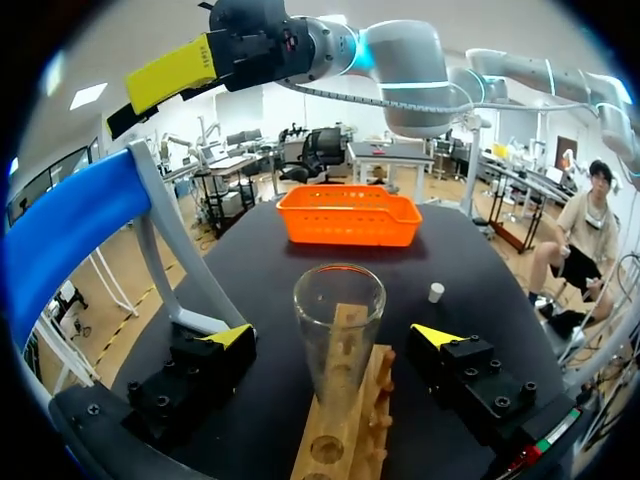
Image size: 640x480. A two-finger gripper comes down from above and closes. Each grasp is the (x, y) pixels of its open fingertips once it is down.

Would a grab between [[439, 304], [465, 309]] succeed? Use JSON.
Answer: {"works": false, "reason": "finger_hits_object"}

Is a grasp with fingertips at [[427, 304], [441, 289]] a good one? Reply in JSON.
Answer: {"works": true}

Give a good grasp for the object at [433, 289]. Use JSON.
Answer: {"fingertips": [[422, 292], [446, 301]]}

